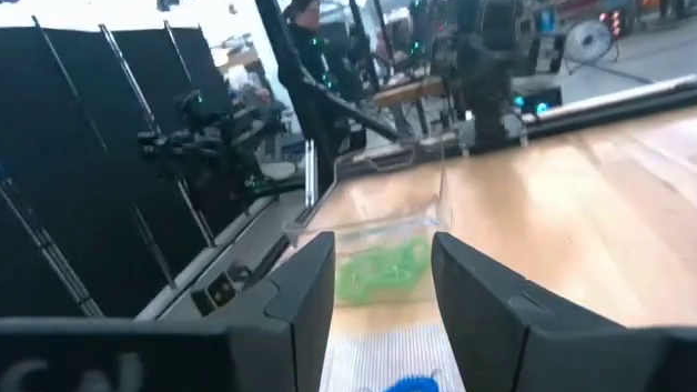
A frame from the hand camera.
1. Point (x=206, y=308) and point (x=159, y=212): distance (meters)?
Close to 2.386 m.
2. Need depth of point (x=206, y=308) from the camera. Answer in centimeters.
Estimated at 43.8 cm.
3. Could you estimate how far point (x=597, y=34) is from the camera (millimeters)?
About 3762 mm from the camera.
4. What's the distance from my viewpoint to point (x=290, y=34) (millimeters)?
Looks like 744 mm.
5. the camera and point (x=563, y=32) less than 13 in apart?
No
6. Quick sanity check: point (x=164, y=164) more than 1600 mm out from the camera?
No
